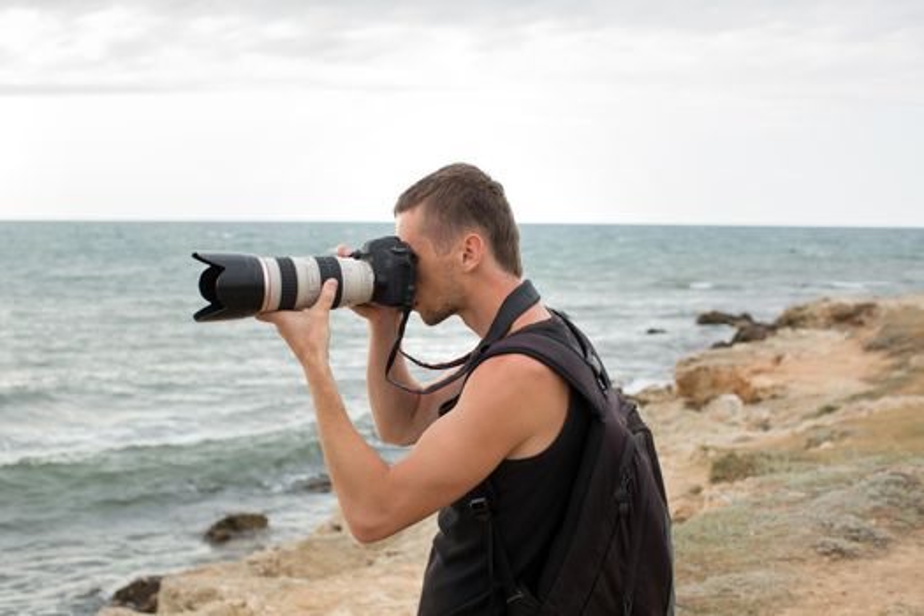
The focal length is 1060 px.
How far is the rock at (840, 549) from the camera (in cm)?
690.6
